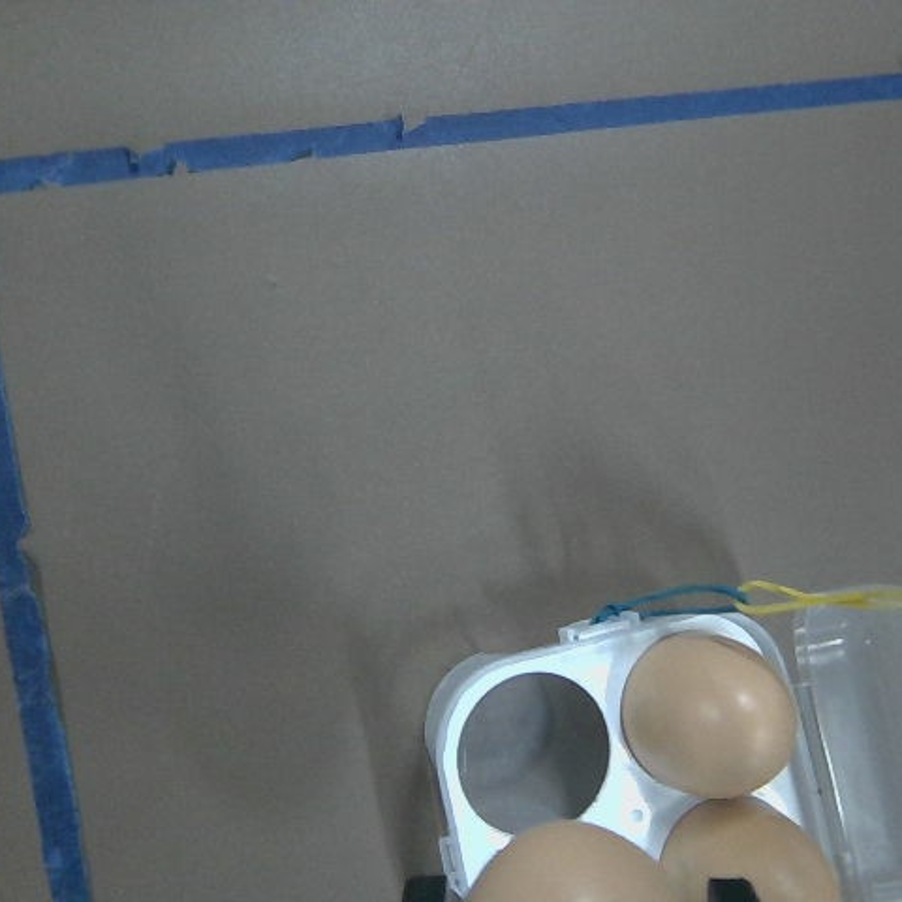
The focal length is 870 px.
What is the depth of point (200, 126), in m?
0.261
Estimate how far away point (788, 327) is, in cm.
30.5
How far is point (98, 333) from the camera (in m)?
0.246
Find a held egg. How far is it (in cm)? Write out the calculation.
Location: (564, 870)
Edges: (491, 861), (656, 861)
Size in the image = 656 - 491 = 165 px
True size ≈ 3.2 cm
Depth = focal length · true size / size in the image = 870 · 3.2 / 165 = 16.9 cm
